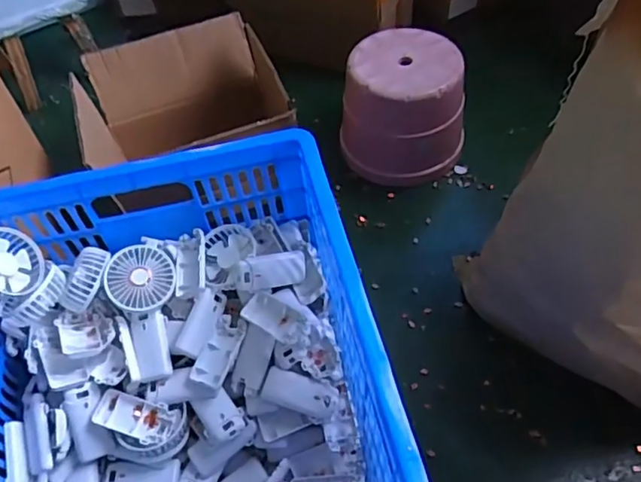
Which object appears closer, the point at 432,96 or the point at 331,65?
the point at 432,96

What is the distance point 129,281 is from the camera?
710 millimetres

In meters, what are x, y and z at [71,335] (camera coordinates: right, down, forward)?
(-0.310, 0.117, 0.705)

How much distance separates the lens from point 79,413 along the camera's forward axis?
68.2 cm

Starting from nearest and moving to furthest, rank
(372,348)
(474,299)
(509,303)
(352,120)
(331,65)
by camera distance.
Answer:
(372,348)
(509,303)
(474,299)
(352,120)
(331,65)

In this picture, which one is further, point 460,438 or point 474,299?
point 474,299

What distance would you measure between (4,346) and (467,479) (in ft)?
2.132

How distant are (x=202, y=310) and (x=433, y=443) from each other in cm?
40.3

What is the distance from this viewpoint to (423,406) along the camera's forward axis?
2.839 feet

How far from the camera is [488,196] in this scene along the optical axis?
3.485 ft

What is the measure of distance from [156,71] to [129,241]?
1.496 ft

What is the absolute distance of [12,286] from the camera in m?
0.697

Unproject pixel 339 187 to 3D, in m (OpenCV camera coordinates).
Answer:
(0.037, -0.103, 1.099)

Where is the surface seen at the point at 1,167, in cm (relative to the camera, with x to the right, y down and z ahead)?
(-46.0, -10.6, 81.9)

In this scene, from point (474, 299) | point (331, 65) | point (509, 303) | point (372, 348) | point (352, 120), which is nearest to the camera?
point (372, 348)

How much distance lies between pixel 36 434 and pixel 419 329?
574 millimetres

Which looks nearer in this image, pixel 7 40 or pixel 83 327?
pixel 83 327

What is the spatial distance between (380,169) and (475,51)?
1.230ft

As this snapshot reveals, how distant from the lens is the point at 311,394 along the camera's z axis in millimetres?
697

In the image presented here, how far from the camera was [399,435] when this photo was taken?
485mm

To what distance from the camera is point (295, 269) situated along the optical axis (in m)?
0.730

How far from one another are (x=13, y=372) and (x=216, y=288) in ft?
0.914

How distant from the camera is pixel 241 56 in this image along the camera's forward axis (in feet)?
3.585
